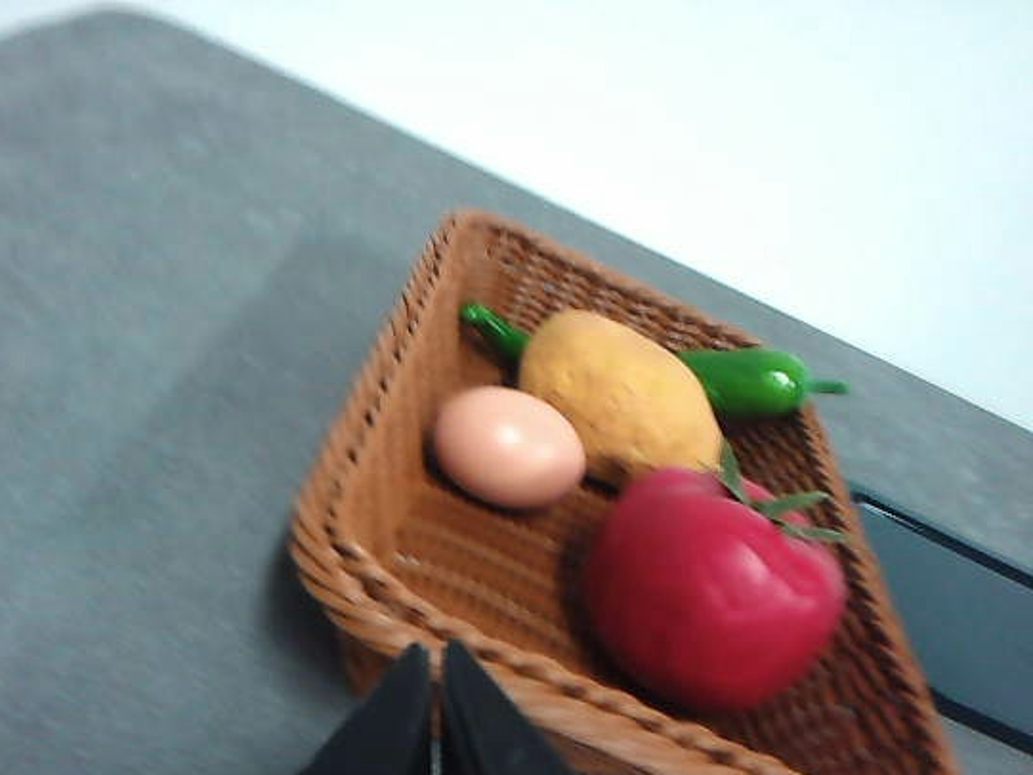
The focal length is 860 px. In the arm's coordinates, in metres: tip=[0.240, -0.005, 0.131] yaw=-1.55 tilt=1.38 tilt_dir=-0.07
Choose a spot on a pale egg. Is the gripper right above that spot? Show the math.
Pale egg: pixel (508, 443)
Going straight down, the gripper lands: below the image
Error right in the image ≈ 0.052 m
Error up in the image ≈ 0.177 m
Image right, in the arm's axes = (cos(yaw), sin(yaw)) = (cos(-1.55), sin(-1.55)) = (0.021, -1.000)
Image up, in the arm's axes = (-sin(yaw), cos(yaw)) = (1.000, 0.021)
Move = error right × image right + error up × image up = 0.052 × (0.021, -1.000) + 0.177 × (1.000, 0.021) = (0.178, -0.048) m
New position = tip + move = (0.240, -0.005) + (0.178, -0.048) = (0.418, -0.053) m
Length of the move = √(0.178² + (-0.048)²) = 0.184 m
Lined up (within 0.02 m)? 0.184 ≥ 0.02, so no
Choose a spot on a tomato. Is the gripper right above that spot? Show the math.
Tomato: pixel (711, 594)
Going straight down, the gripper lands: below the image
Error right in the image ≈ 0.100 m
Error up in the image ≈ 0.099 m
Image right, in the arm's axes = (cos(yaw), sin(yaw)) = (cos(-1.55), sin(-1.55)) = (0.021, -1.000)
Image up, in the arm's axes = (-sin(yaw), cos(yaw)) = (1.000, 0.021)
Move = error right × image right + error up × image up = 0.100 × (0.021, -1.000) + 0.099 × (1.000, 0.021) = (0.101, -0.098) m
New position = tip + move = (0.240, -0.005) + (0.101, -0.098) = (0.341, -0.103) m
Length of the move = √(0.101² + (-0.098)²) = 0.141 m
Lined up (within 0.02 m)? 0.141 ≥ 0.02, so no
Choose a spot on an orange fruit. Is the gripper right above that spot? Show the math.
Orange fruit: pixel (621, 390)
Going straight down, the gripper lands: below the image
Error right in the image ≈ 0.094 m
Error up in the image ≈ 0.215 m
Image right, in the arm's axes = (cos(yaw), sin(yaw)) = (cos(-1.55), sin(-1.55)) = (0.021, -1.000)
Image up, in the arm's axes = (-sin(yaw), cos(yaw)) = (1.000, 0.021)
Move = error right × image right + error up × image up = 0.094 × (0.021, -1.000) + 0.215 × (1.000, 0.021) = (0.217, -0.089) m
New position = tip + move = (0.240, -0.005) + (0.217, -0.089) = (0.457, -0.094) m
Length of the move = √(0.217² + (-0.089)²) = 0.235 m
Lined up (within 0.02 m)? 0.235 ≥ 0.02, so no
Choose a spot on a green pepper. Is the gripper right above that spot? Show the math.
Green pepper: pixel (743, 378)
Going straight down, the gripper lands: below the image
Error right in the image ≈ 0.164 m
Error up in the image ≈ 0.265 m
Image right, in the arm's axes = (cos(yaw), sin(yaw)) = (cos(-1.55), sin(-1.55)) = (0.021, -1.000)
Image up, in the arm's axes = (-sin(yaw), cos(yaw)) = (1.000, 0.021)
Move = error right × image right + error up × image up = 0.164 × (0.021, -1.000) + 0.265 × (1.000, 0.021) = (0.268, -0.158) m
New position = tip + move = (0.240, -0.005) + (0.268, -0.158) = (0.508, -0.163) m
Length of the move = √(0.268² + (-0.158)²) = 0.311 m
Lined up (within 0.02 m)? 0.311 ≥ 0.02, so no
